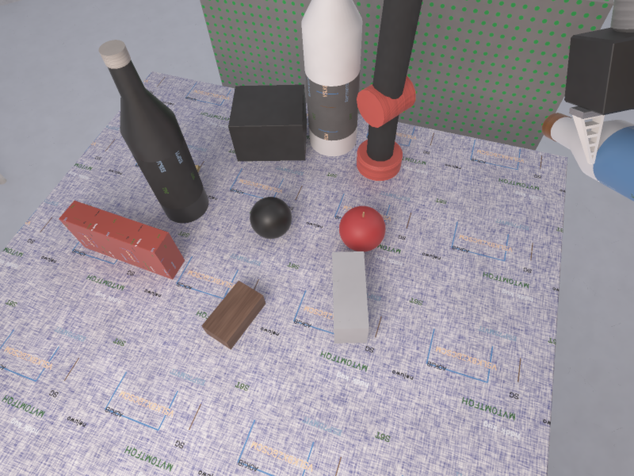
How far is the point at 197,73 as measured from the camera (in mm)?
1958

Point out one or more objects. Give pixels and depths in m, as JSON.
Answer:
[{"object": "box", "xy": [269, 123], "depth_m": 0.739}, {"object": "bottle", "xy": [155, 140], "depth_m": 0.586}, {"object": "ball", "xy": [270, 217], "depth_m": 0.666}]

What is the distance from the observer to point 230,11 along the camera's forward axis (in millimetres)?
1080

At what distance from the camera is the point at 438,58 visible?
99.7 centimetres

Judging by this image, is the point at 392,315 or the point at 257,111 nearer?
the point at 392,315

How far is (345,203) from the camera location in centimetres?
75.0

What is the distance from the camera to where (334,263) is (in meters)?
0.624

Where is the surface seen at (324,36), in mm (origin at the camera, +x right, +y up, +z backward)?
(10, 279, -612)

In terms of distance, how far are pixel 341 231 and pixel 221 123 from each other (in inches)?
14.49

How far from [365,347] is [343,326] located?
0.212ft

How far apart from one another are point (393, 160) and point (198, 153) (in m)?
0.360

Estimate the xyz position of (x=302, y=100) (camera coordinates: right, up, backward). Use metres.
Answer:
(-0.025, 0.239, -0.767)

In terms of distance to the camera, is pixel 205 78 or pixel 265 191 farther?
pixel 205 78

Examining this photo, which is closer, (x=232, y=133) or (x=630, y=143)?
(x=630, y=143)

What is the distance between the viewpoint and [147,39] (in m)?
2.112

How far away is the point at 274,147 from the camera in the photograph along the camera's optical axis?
778 mm

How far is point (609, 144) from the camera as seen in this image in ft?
1.341

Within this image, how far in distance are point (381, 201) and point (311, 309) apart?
0.229 meters
